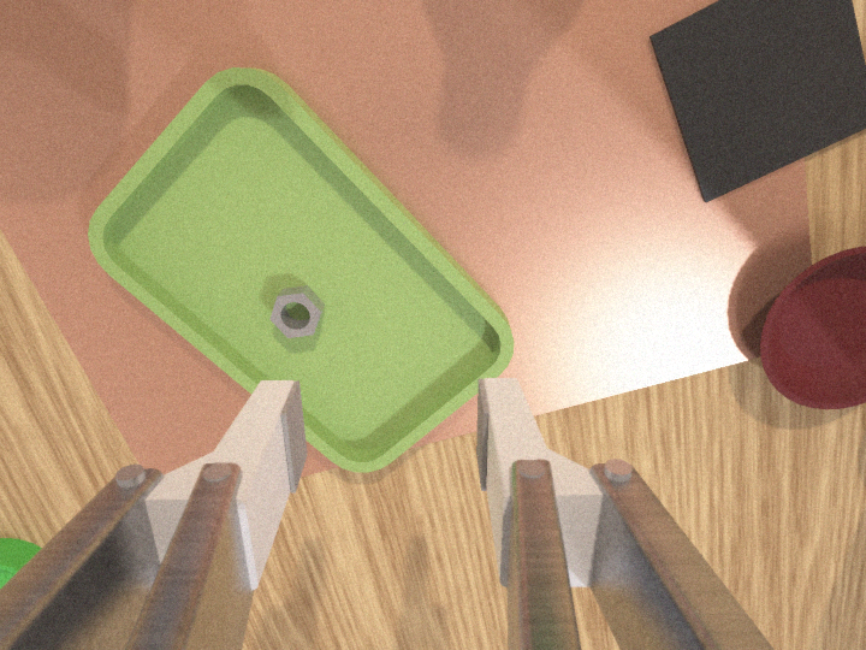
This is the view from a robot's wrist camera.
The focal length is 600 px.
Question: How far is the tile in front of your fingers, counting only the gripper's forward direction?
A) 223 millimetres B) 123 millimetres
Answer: B

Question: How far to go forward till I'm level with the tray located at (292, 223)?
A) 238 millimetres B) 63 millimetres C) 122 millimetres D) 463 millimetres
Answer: C

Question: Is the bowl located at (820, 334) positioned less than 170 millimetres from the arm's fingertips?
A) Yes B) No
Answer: B

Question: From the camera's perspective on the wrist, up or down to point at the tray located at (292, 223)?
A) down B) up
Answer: B

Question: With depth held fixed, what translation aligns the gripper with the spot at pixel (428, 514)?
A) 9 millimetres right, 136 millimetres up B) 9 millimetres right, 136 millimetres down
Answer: B

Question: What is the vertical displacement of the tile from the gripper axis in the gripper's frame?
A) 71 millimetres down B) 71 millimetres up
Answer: B

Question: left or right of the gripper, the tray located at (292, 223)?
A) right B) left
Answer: B

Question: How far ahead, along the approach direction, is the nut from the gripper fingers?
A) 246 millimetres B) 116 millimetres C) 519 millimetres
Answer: B

